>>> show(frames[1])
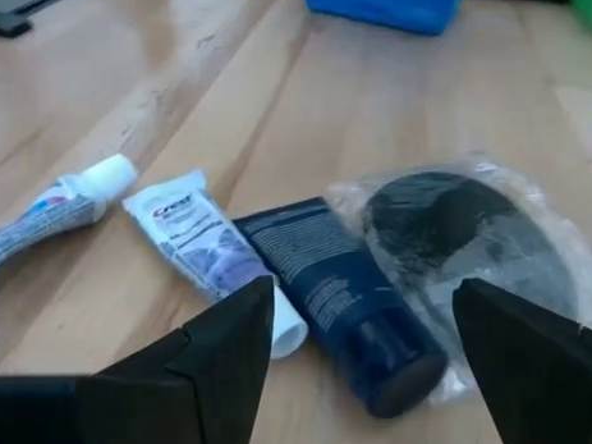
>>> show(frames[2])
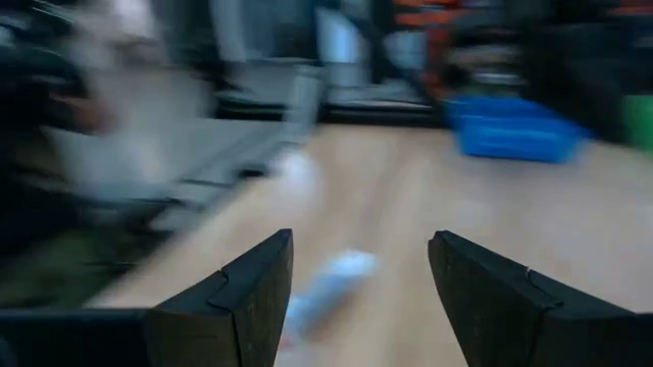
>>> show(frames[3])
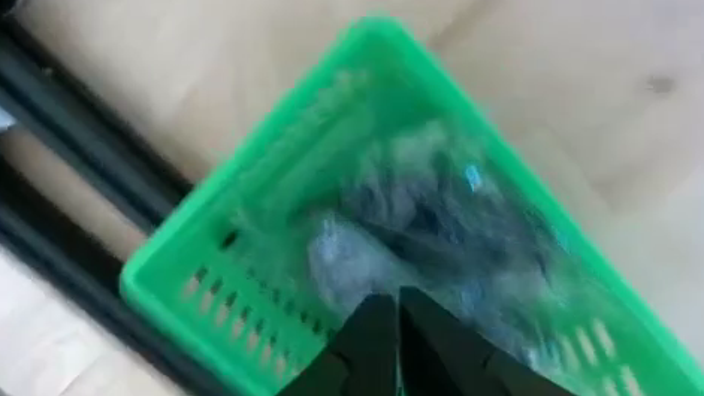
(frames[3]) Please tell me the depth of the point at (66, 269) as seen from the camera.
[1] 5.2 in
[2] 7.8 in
[2]
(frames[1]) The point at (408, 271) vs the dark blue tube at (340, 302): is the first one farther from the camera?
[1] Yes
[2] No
[1]
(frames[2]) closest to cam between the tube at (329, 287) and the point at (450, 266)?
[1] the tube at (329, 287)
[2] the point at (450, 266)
[2]
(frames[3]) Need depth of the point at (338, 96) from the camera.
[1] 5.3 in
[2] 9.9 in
[1]
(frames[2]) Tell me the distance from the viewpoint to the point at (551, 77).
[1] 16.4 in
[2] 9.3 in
[2]
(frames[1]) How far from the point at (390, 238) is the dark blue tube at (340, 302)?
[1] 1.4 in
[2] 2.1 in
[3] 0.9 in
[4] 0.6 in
[2]
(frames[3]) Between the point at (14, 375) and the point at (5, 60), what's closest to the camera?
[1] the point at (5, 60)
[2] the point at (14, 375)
[1]
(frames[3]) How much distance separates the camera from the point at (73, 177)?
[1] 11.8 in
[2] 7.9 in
[2]
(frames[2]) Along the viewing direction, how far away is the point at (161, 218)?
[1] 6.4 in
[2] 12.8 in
[2]
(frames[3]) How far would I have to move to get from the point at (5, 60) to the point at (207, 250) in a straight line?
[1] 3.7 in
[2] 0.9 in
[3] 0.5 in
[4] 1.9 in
[1]
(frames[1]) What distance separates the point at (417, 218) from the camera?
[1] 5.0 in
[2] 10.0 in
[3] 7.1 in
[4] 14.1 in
[3]
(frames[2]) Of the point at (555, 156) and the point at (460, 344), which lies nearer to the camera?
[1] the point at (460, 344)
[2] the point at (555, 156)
[1]
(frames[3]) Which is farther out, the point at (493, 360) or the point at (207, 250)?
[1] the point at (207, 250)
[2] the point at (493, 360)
[1]
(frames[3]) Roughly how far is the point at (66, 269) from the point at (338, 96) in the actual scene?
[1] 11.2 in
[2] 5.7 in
[2]
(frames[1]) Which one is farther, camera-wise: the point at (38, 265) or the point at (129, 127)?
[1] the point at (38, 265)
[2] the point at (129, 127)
[2]
